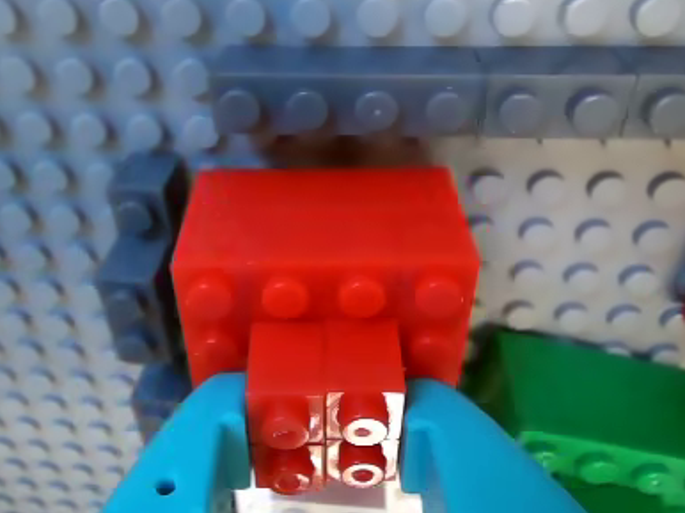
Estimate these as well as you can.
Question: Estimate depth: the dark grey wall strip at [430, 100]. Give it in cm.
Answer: 7 cm

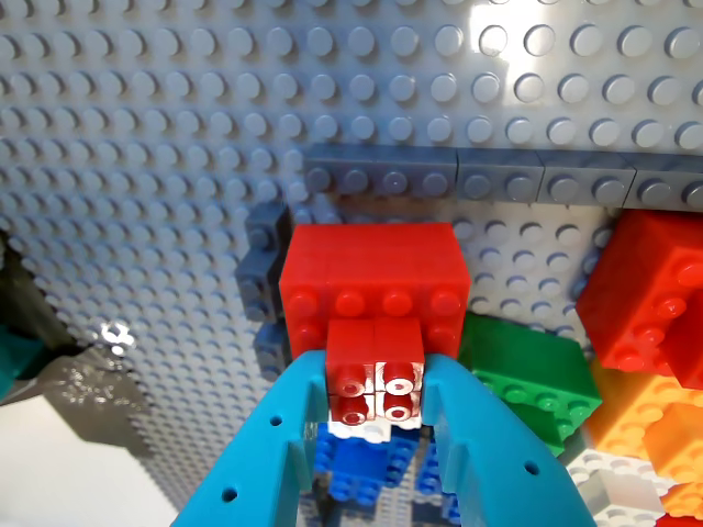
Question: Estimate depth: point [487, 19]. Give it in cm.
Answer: 7 cm

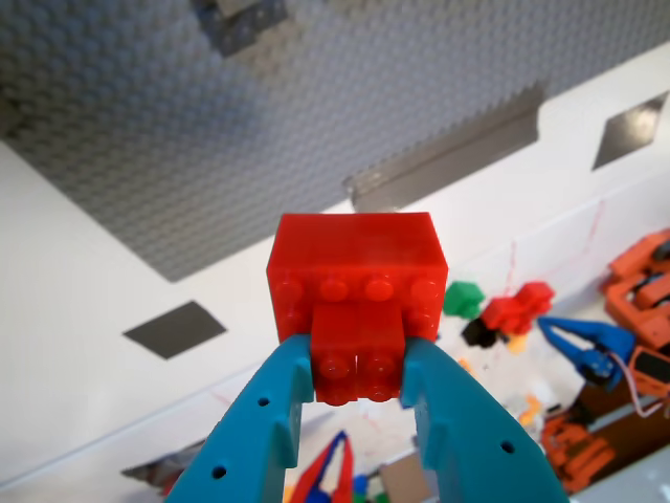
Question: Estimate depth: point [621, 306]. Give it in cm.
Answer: 41 cm

